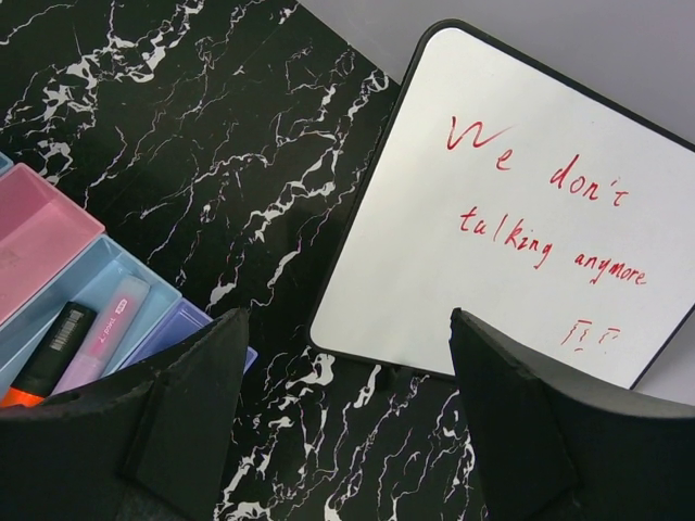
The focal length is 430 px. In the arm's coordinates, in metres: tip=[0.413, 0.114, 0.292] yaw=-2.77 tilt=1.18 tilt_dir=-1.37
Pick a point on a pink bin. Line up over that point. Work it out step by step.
Pink bin: pixel (45, 228)
Going straight down, the gripper lands at: (237, 362)
Gap right in the picture ≈ -0.168 m
Gap up in the picture ≈ 0.108 m
Picture right, in the arm's axes = (cos(yaw), sin(yaw)) = (cos(-2.77), sin(-2.77)) = (-0.932, -0.363)
Picture up, in the arm's axes = (-sin(yaw), cos(yaw)) = (0.363, -0.932)
Move = gap right × picture right + gap up × picture up = -0.168 × (-0.932, -0.363) + 0.108 × (0.363, -0.932) = (0.196, -0.040) m
Goal = tip + move = (0.413, 0.114) + (0.196, -0.040) = (0.609, 0.074) m
Length of the move = √(0.196² + (-0.040)²) = 0.200 m
Lined up already (within 0.02 m)? 0.200 ≥ 0.02, so no
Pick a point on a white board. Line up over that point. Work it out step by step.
White board: pixel (408, 266)
Going straight down, the gripper lands at: (237, 362)
Gap right in the picture ≈ 0.134 m
Gap up in the picture ≈ 0.081 m
Picture right, in the arm's axes = (cos(yaw), sin(yaw)) = (cos(-2.77), sin(-2.77)) = (-0.932, -0.363)
Picture up, in the arm's axes = (-sin(yaw), cos(yaw)) = (0.363, -0.932)
Move = gap right × picture right + gap up × picture up = 0.134 × (-0.932, -0.363) + 0.081 × (0.363, -0.932) = (-0.095, -0.124) m
Goal = tip + move = (0.413, 0.114) + (-0.095, -0.124) = (0.318, -0.010) m
Length of the move = √((-0.095)² + (-0.124)²) = 0.156 m
Lined up already (within 0.02 m)? 0.156 ≥ 0.02, so no
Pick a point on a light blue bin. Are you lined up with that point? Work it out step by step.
Light blue bin: pixel (88, 281)
Going straight down, the gripper lands at: (237, 362)
Gap right in the picture ≈ -0.129 m
Gap up in the picture ≈ 0.063 m
Picture right, in the arm's axes = (cos(yaw), sin(yaw)) = (cos(-2.77), sin(-2.77)) = (-0.932, -0.363)
Picture up, in the arm's axes = (-sin(yaw), cos(yaw)) = (0.363, -0.932)
Move = gap right × picture right + gap up × picture up = -0.129 × (-0.932, -0.363) + 0.063 × (0.363, -0.932) = (0.143, -0.012) m
Goal = tip + move = (0.413, 0.114) + (0.143, -0.012) = (0.556, 0.102) m
Length of the move = √(0.143² + (-0.012)²) = 0.144 m
Lined up (within 0.02 m)? 0.144 ≥ 0.02, so no
